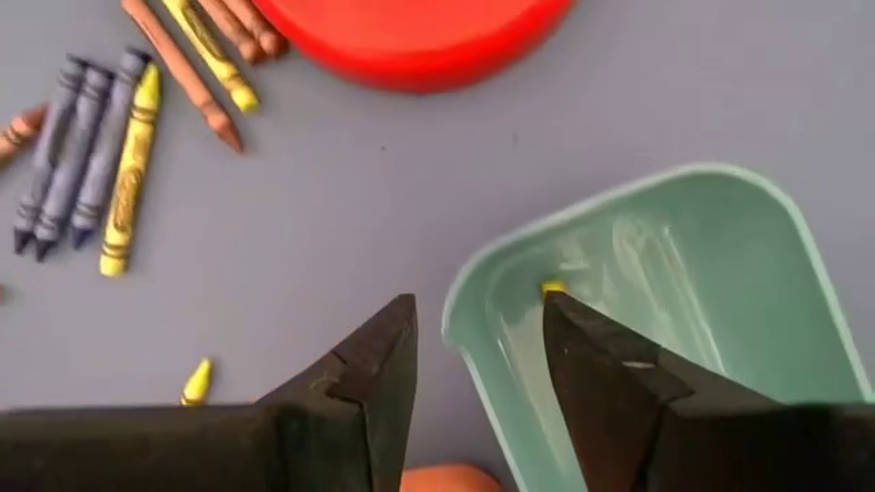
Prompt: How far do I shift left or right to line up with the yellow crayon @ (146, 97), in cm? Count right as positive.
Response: -13.2

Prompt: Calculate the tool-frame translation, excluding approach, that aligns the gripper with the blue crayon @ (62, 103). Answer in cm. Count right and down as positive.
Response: (-17.0, -4.7)

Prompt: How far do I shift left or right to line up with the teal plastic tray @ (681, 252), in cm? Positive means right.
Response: +8.3

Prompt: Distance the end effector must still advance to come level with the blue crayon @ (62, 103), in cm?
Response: 10.1

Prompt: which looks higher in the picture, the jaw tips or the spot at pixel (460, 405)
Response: The jaw tips

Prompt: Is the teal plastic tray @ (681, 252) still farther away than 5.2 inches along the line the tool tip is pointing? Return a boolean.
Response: False

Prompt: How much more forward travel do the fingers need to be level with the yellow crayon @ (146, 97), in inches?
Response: 3.9

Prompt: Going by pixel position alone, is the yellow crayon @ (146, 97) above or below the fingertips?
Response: Above

